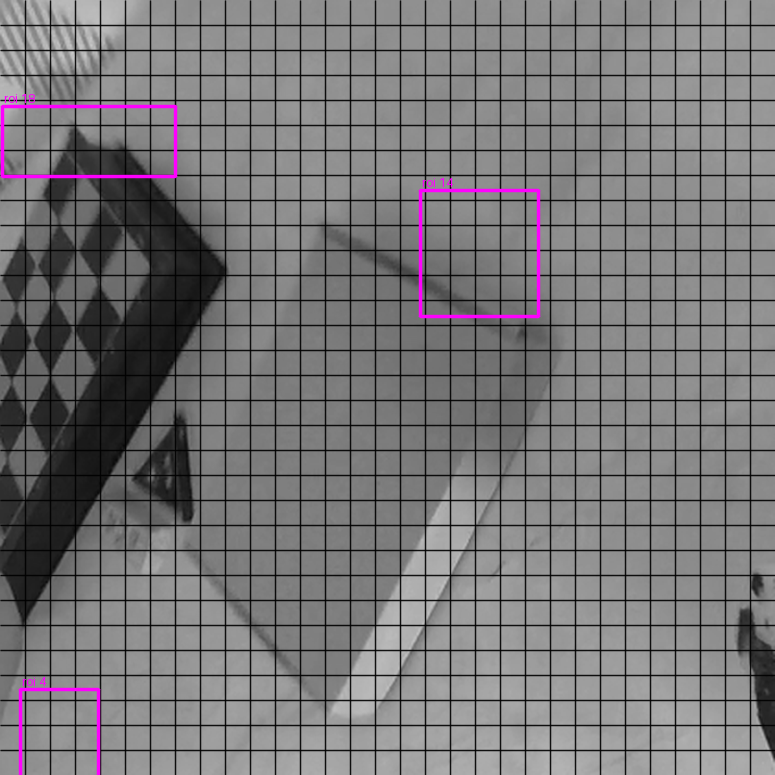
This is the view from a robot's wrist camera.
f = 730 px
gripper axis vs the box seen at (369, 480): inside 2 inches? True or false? false
